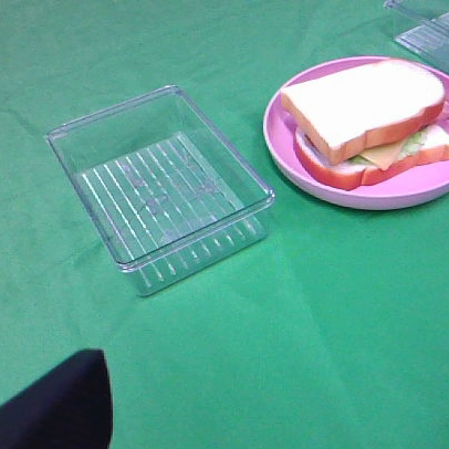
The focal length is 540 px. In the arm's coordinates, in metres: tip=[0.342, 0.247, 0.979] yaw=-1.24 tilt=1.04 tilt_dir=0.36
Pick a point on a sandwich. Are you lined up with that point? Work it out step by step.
Sandwich: pixel (372, 123)
Spot straight below the gripper: below the picture
Gap right in the picture ≈ 0.073 m
Gap up in the picture ≈ 0.327 m
Picture right, in the arm's axes = (cos(yaw), sin(yaw)) = (cos(-1.24), sin(-1.24)) = (0.325, -0.946)
Picture up, in the arm's axes = (-sin(yaw), cos(yaw)) = (0.946, 0.325)
Move = gap right * picture right + gap up * picture up = 0.073 * (0.325, -0.946) + 0.327 * (0.946, 0.325) = (0.333, 0.037) m
New position = tip + move = (0.342, 0.247) + (0.333, 0.037) = (0.675, 0.284) m
Distance to move = sqrt(0.333^2 + 0.037^2) = 0.335 m
Lined up (within 0.02 m)? 0.335 >= 0.02, so no
